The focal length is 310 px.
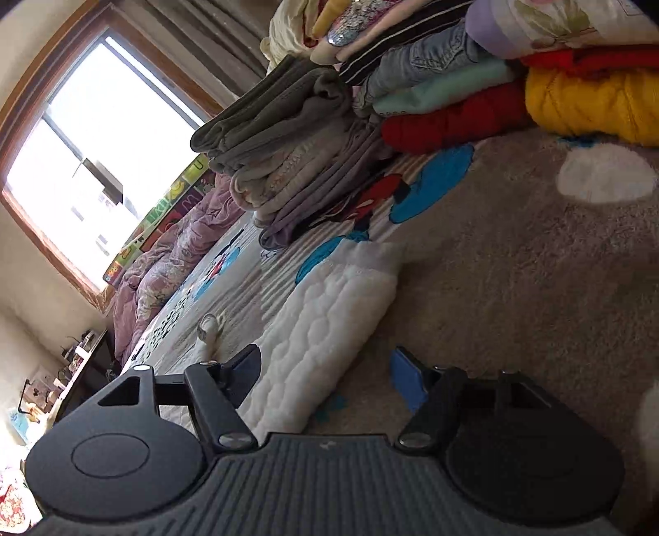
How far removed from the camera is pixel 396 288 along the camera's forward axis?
7.36 inches

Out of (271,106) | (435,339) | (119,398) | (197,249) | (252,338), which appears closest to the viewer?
(119,398)

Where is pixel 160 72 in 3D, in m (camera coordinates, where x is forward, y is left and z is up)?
(1.371, 1.019, 1.268)

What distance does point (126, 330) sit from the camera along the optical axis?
1499mm

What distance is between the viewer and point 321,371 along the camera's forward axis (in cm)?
16.2

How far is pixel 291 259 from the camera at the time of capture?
39.1 centimetres

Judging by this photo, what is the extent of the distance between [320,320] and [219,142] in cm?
34.4

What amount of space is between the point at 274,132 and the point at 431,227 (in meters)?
0.265

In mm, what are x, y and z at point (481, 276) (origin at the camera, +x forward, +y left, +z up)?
(142, -79, 1)

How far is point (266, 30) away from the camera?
132.9cm

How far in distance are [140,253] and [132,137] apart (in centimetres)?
75.0

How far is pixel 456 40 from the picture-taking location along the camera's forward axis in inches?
6.32

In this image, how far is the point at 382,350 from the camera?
0.525ft

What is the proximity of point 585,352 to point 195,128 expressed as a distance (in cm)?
202.1

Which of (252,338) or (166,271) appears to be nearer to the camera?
(252,338)

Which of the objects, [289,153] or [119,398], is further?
[289,153]

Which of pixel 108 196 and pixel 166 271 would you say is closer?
pixel 166 271

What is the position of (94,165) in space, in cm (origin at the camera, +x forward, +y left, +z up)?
(148.1, 150.9, 73.4)

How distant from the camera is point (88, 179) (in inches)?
58.80

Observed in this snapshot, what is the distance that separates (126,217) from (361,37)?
1917mm

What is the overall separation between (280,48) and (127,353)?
169.1 cm

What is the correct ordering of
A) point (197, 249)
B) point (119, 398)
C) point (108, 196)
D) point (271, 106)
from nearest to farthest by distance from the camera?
1. point (119, 398)
2. point (271, 106)
3. point (197, 249)
4. point (108, 196)

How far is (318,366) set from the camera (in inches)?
6.44
